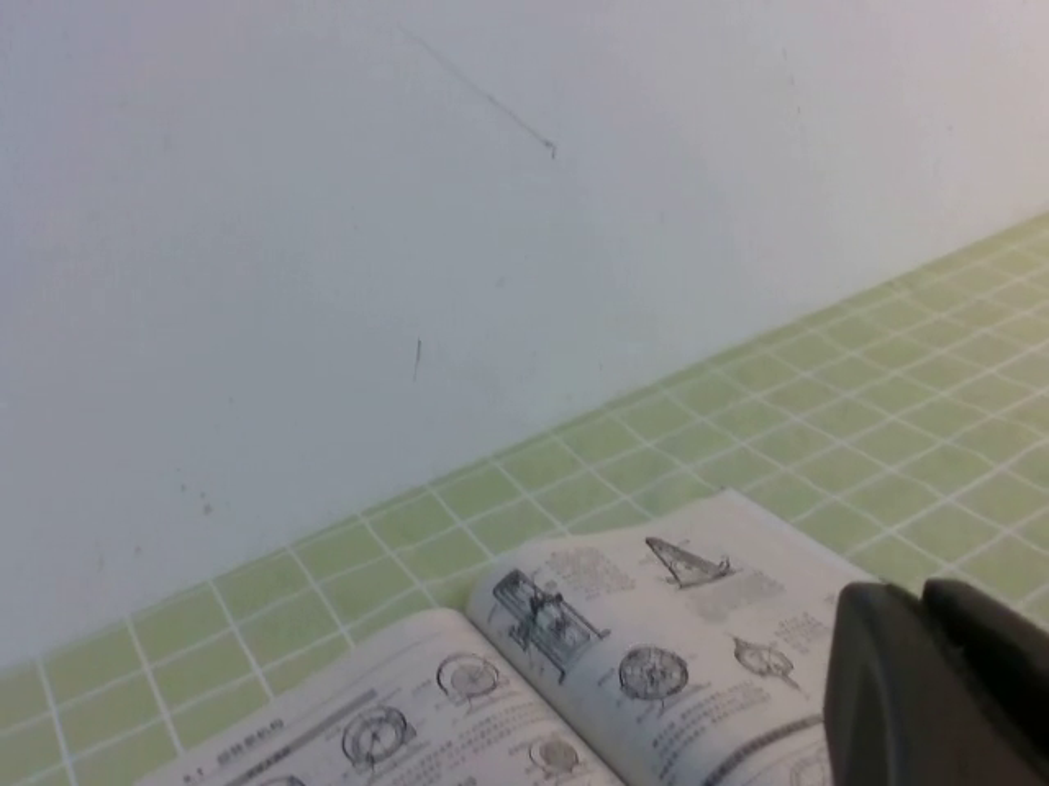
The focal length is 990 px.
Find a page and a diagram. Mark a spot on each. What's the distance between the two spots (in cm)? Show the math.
Page: at (672, 634), depth: about 48.2 cm
Diagram: at (548, 623), depth: about 49.6 cm
Offset across the image: about 6.0 cm
Depth offset = 49.6 - 48.2 = 1.4 cm
Distance = sqrt(offset across the image^2 + depth offset^2) = sqrt(6.0^2 + 1.4^2) = 6.2 cm
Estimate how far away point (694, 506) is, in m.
0.614
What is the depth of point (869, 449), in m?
0.649
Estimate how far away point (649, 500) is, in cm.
63.1
